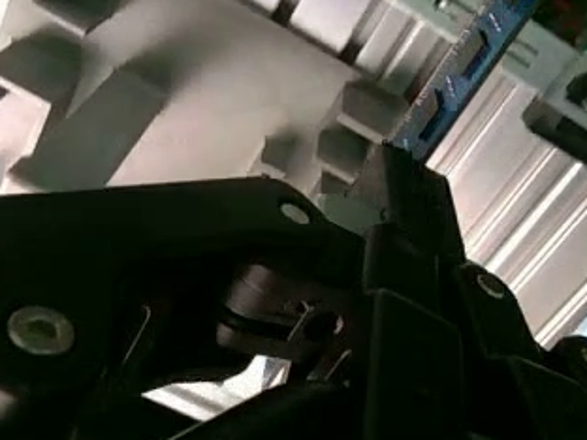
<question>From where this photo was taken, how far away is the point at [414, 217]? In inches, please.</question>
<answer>~5.5 inches</answer>
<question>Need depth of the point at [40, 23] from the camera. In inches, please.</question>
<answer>~15.6 inches</answer>
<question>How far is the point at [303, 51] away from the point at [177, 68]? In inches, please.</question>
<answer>~2.6 inches</answer>
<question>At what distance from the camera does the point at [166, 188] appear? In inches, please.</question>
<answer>~4.2 inches</answer>
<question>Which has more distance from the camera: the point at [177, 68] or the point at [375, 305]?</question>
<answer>the point at [177, 68]</answer>
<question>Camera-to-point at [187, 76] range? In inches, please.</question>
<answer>~15.8 inches</answer>
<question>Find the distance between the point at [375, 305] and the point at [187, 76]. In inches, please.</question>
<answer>~12.7 inches</answer>
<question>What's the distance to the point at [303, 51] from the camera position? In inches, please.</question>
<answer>~15.2 inches</answer>
